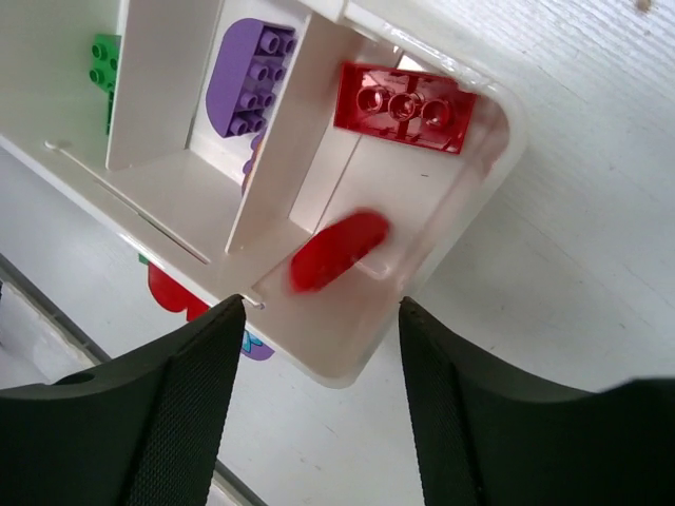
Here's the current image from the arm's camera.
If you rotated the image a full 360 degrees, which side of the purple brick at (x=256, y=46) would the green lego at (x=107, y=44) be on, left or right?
left
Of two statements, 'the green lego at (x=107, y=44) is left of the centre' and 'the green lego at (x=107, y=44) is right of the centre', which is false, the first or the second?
the second
